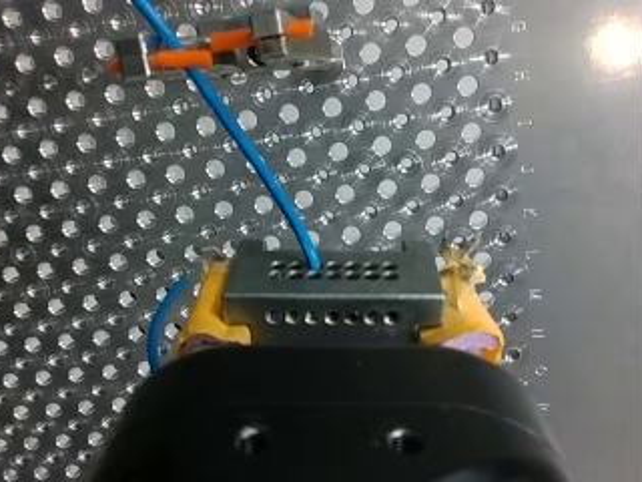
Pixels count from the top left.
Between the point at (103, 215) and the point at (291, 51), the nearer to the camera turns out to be the point at (291, 51).
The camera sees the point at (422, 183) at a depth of 28.0 cm.
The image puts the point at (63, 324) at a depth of 32.6 cm.
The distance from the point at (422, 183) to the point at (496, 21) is 7.6 cm.
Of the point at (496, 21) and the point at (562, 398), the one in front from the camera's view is the point at (496, 21).
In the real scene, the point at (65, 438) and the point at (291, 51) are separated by 31.5 cm, point to point.
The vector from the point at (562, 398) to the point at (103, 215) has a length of 24.9 cm.
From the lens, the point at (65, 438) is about 34.9 cm away.
